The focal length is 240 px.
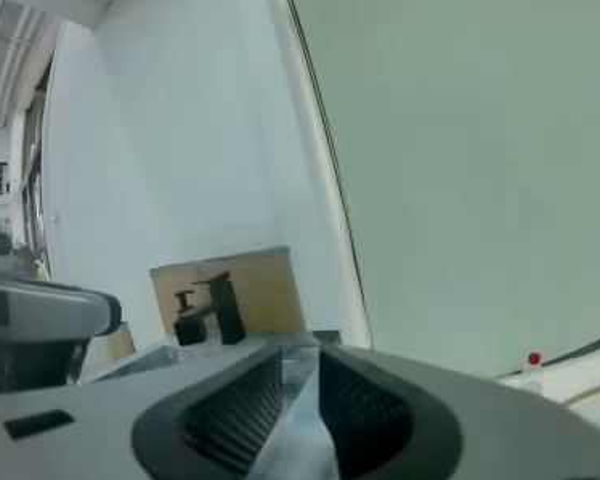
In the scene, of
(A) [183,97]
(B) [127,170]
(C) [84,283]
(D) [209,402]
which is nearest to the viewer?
(D) [209,402]

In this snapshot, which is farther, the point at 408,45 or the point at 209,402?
the point at 408,45

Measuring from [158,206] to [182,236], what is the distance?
0.543ft

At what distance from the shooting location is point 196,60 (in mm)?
648

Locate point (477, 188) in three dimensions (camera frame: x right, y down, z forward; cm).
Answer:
(46.0, -12.7, 53.3)

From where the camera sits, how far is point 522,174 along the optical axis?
0.484 meters

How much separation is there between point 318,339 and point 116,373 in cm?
47.7

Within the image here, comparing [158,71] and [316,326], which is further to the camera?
[158,71]

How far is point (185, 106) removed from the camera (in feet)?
2.241

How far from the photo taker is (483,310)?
0.551 metres

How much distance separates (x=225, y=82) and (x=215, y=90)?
40 millimetres

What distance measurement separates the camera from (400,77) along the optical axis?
56.1 centimetres

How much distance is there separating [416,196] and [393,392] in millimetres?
617

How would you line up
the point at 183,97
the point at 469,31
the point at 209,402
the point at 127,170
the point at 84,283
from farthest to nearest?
the point at 84,283, the point at 127,170, the point at 183,97, the point at 469,31, the point at 209,402

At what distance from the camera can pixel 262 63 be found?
20.90 inches

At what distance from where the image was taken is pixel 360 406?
0.076 metres

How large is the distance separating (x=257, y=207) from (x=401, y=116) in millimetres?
464

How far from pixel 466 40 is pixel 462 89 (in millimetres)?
162

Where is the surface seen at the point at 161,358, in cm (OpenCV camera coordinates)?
(-36.5, 31.9, 55.6)

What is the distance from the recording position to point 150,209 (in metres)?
0.803

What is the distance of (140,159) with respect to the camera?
2.636 ft

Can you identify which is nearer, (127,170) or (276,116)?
(276,116)

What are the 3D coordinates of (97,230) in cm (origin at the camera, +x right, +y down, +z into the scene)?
(-103.5, -3.5, 101.6)
